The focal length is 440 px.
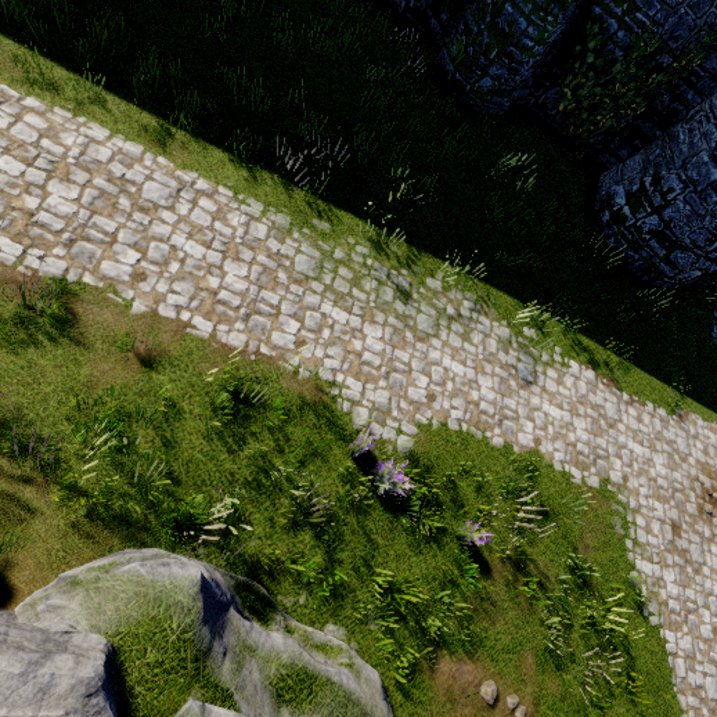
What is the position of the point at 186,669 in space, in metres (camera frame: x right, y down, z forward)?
(-1.57, 2.84, 3.92)

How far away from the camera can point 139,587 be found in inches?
167

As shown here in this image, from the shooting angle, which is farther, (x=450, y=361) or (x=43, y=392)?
(x=450, y=361)

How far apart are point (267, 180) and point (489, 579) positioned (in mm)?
8639

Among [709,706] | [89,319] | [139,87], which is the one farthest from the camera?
[709,706]

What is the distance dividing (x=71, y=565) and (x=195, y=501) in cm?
158

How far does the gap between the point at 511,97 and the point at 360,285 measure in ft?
28.9

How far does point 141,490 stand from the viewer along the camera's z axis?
5.66 metres

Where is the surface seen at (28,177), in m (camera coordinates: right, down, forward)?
(-5.00, -2.72, 6.88)

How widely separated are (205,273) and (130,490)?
146 inches

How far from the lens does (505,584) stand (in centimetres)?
788

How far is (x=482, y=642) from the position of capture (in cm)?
728

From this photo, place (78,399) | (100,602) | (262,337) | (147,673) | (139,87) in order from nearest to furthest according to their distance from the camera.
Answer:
(147,673), (100,602), (78,399), (262,337), (139,87)

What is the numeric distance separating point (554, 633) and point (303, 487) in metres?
5.53

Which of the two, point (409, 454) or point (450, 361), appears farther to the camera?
point (450, 361)

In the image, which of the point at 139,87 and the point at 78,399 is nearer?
the point at 78,399

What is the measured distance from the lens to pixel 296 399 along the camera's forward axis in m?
7.43

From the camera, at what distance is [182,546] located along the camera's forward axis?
18.9 ft

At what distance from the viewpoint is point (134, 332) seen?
6704 millimetres

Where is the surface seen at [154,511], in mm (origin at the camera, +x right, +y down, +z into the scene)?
(-2681, 2022, 5756)

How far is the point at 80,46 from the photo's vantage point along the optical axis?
809cm

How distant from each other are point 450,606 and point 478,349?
5186 millimetres

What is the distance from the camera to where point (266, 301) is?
7.91 m
